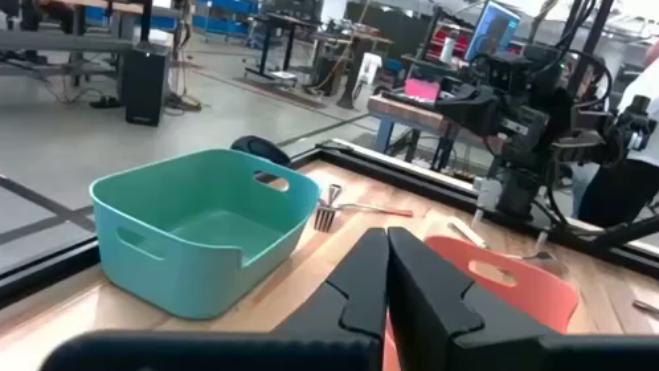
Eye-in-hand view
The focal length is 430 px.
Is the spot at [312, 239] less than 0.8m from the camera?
yes
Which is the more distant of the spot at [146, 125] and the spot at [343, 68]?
spot at [343, 68]
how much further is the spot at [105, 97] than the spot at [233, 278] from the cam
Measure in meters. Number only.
3.29
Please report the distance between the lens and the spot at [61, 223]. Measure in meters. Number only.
1.98
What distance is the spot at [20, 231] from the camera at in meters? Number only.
1.85
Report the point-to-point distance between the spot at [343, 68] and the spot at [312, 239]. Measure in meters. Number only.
4.88
